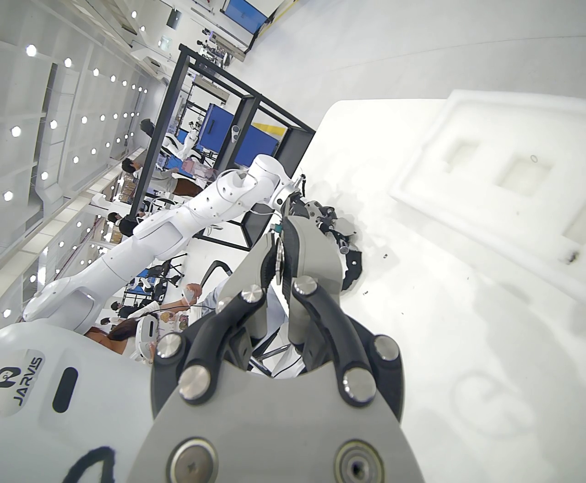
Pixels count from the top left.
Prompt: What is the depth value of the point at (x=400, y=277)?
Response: about 0.38 m

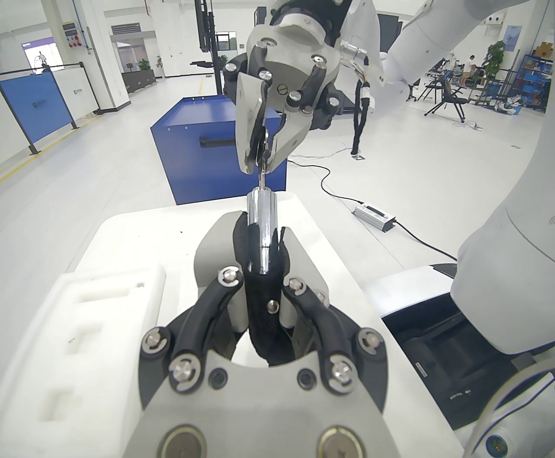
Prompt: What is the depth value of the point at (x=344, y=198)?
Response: about 1.76 m

